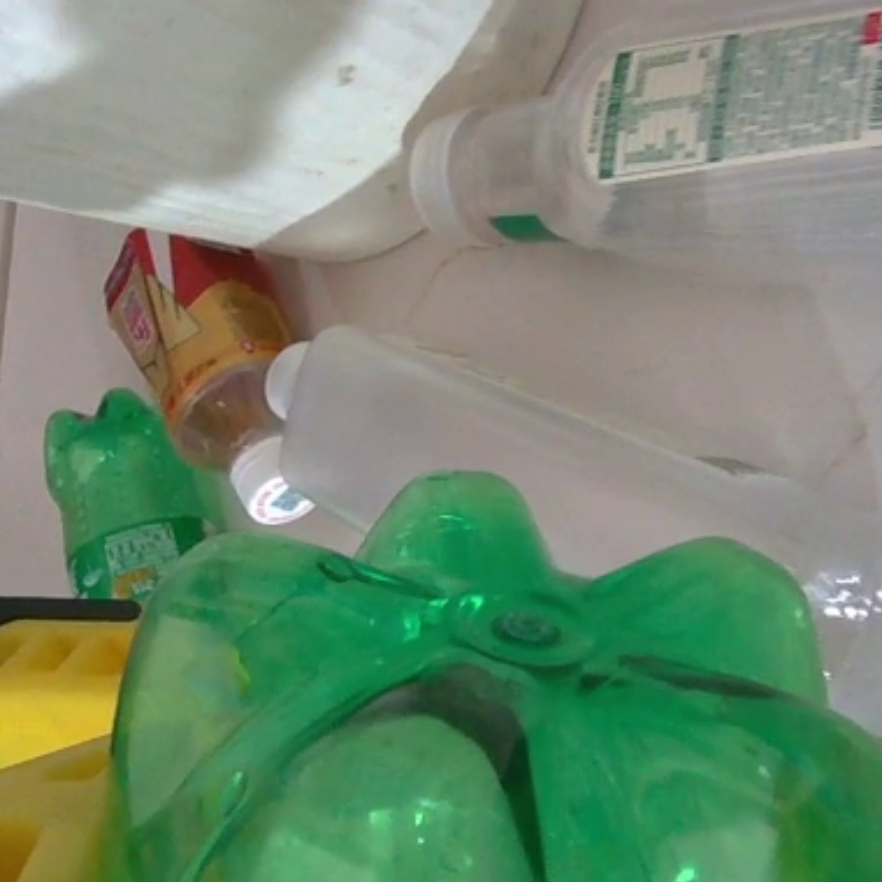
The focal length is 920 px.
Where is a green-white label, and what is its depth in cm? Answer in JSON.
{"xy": [822, 84], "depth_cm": 17.5}
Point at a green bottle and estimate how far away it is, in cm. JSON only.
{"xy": [138, 507], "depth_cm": 36.8}
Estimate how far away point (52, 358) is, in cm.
54.5
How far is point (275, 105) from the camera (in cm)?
24.9
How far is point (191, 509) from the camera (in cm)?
38.1
